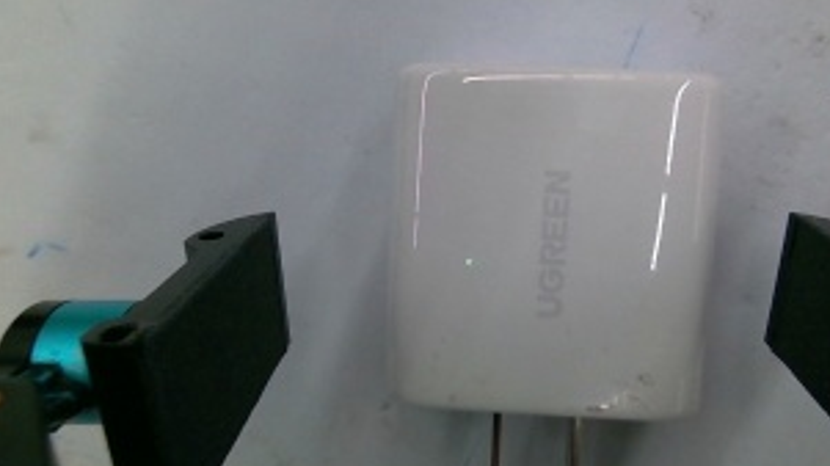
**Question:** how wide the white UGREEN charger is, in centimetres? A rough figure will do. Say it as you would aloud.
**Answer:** Four centimetres

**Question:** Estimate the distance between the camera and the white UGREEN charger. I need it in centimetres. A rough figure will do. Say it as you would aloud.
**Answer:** Eight centimetres

